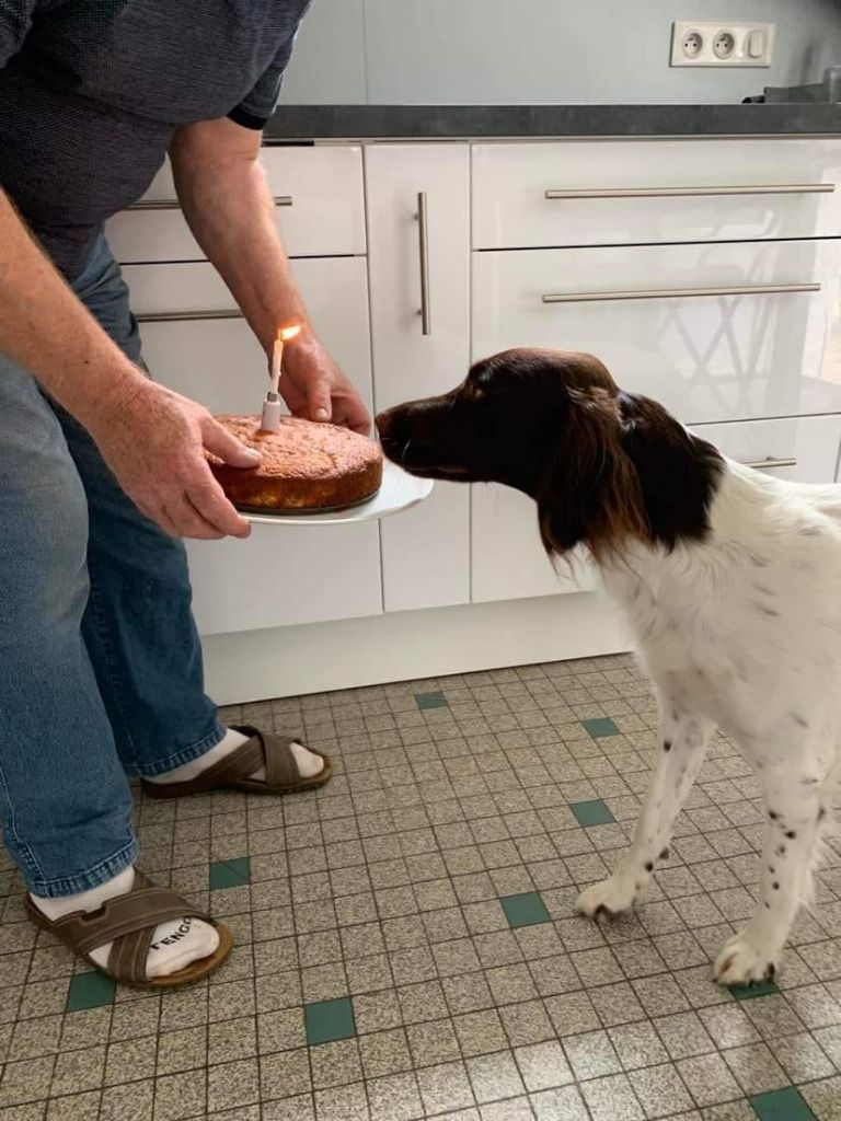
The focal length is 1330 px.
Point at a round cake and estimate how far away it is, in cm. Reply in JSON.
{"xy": [299, 465], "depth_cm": 157.8}
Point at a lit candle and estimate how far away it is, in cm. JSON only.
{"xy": [275, 380], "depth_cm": 160.5}
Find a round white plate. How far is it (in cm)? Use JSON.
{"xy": [367, 511], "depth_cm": 155.2}
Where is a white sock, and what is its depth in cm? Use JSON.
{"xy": [164, 939], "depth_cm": 167.6}
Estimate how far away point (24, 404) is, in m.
1.543
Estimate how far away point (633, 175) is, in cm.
209.2
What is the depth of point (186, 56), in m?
1.512
